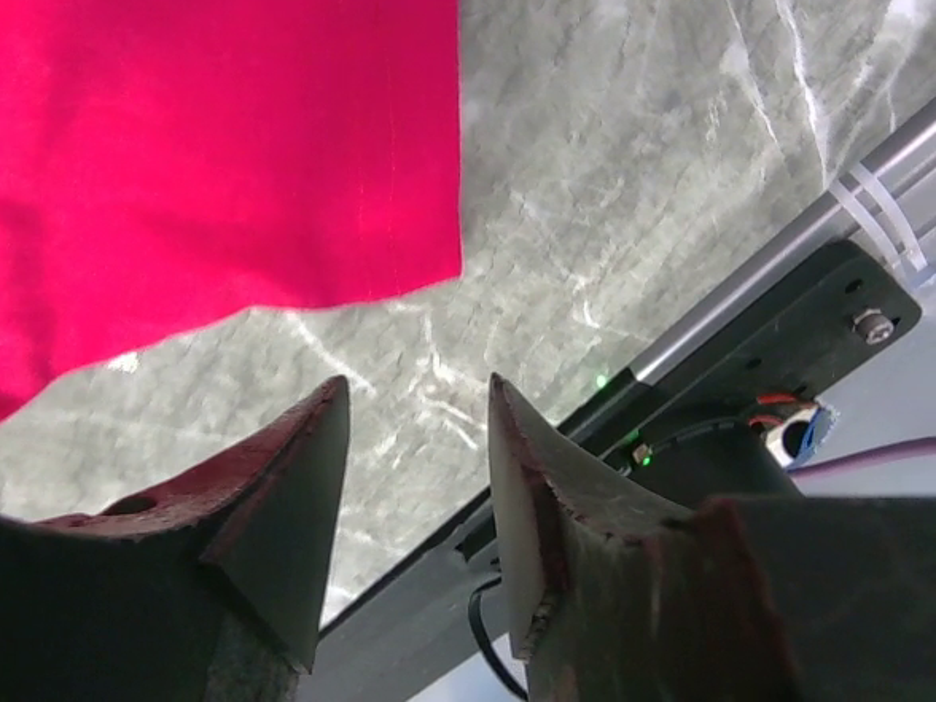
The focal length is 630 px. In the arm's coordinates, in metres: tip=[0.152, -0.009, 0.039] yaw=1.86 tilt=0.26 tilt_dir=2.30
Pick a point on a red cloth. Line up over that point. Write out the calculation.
Red cloth: pixel (177, 132)
Going straight down, the gripper lands at: (393, 307)
Error right in the image ≈ -0.040 m
Error up in the image ≈ 0.059 m
Image right, in the arm's axes = (cos(yaw), sin(yaw)) = (cos(1.86), sin(1.86)) = (-0.285, 0.958)
Image up, in the arm's axes = (-sin(yaw), cos(yaw)) = (-0.958, -0.285)
Move = error right * image right + error up * image up = -0.040 * (-0.285, 0.958) + 0.059 * (-0.958, -0.285) = (-0.045, -0.055) m
New position = tip + move = (0.152, -0.009) + (-0.045, -0.055) = (0.107, -0.064) m
Length of the move = sqrt((-0.045)^2 + (-0.055)^2) = 0.071 m
Lined up before the move (within 0.02 m)? 0.071 >= 0.02, so no
